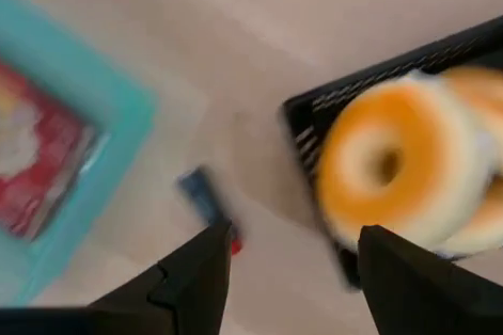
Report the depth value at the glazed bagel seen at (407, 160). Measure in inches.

Depth: 6.2 inches.

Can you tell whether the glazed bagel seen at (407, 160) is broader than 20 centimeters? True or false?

false

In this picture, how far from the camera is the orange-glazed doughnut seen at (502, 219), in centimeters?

Close to 16.4 centimeters.

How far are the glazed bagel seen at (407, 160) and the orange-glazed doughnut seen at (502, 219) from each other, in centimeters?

5.6 centimeters

